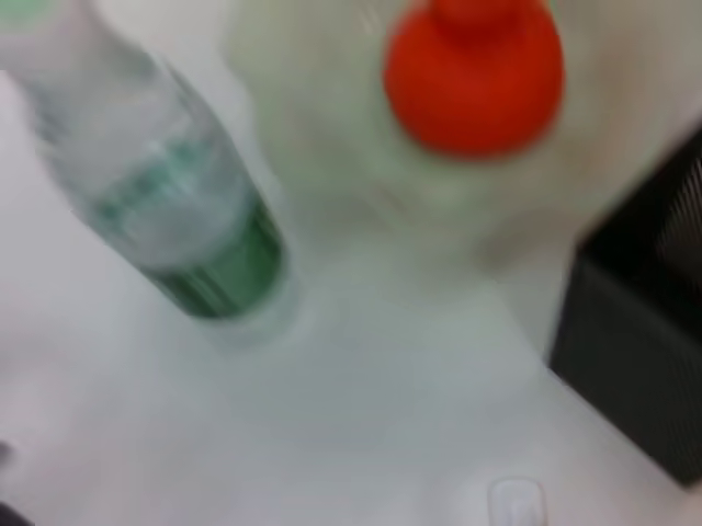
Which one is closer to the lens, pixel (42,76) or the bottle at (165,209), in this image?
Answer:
Pixel (42,76).
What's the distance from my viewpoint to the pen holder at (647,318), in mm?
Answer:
Around 190 mm.
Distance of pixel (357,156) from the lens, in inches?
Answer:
Estimated at 13.6 in.
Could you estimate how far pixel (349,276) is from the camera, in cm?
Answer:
Maybe 32.5 cm.
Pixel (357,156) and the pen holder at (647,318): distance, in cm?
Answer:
That's roughly 19.0 cm.
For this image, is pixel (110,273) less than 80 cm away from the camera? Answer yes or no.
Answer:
Yes.
